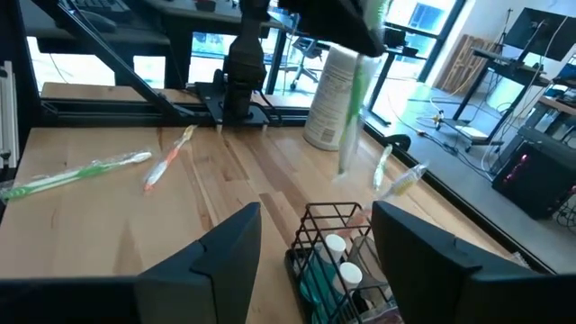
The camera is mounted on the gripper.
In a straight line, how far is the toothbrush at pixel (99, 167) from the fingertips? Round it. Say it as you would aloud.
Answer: forty-three centimetres
